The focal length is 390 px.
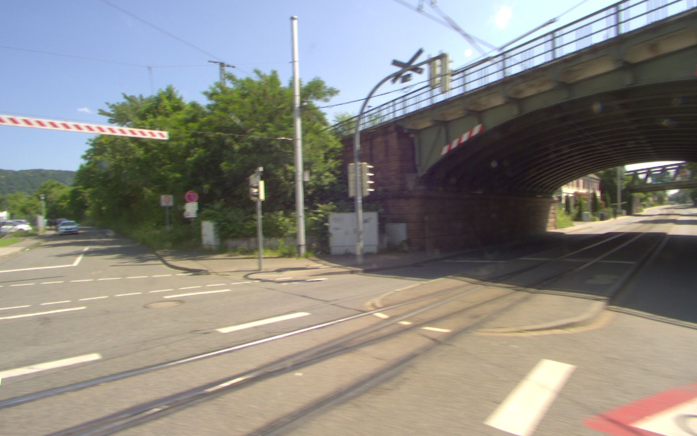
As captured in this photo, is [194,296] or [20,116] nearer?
[194,296]

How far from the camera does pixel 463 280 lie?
8.93 m

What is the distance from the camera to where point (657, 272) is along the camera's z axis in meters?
10.4

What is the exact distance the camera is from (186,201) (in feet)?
70.9

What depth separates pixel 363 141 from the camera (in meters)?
20.4

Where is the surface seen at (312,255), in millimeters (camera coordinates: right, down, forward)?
(-1477, 1502, 16154)

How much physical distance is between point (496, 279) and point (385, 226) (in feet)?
27.1

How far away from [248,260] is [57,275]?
6.05 meters

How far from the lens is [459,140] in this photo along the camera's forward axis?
15.9 metres

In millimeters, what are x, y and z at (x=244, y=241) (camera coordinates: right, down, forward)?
(-4658, 1019, 17440)

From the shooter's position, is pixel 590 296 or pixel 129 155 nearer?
pixel 590 296

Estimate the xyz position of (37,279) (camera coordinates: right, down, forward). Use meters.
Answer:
(-9.24, 1.75, 11.60)

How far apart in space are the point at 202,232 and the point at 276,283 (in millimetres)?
9182

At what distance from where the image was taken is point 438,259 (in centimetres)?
1556

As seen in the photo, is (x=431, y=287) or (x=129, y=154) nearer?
(x=431, y=287)

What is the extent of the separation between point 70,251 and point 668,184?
90.7 metres

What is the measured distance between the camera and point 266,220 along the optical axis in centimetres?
1925

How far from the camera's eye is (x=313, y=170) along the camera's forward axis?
61.8 ft

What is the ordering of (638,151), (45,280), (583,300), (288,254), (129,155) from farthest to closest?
(129,155) > (638,151) > (288,254) > (45,280) > (583,300)

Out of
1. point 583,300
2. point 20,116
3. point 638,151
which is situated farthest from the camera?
point 638,151

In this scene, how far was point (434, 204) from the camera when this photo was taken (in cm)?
1882

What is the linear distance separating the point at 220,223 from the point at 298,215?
4060 mm

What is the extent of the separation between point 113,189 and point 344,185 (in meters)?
28.9
